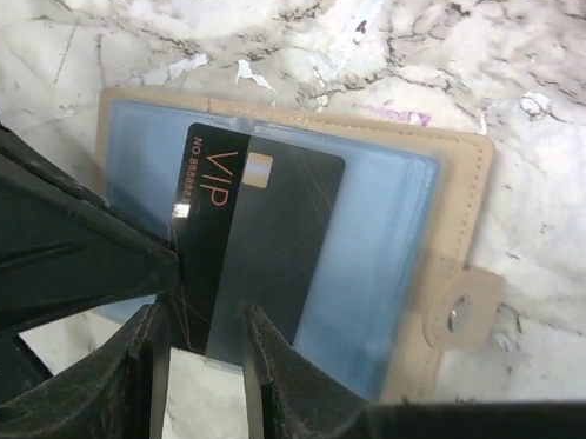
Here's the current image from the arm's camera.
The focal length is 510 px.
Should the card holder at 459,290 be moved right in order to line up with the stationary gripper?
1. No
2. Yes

1.

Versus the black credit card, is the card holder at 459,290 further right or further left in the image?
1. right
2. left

1.

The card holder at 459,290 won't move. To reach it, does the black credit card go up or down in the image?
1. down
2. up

1.

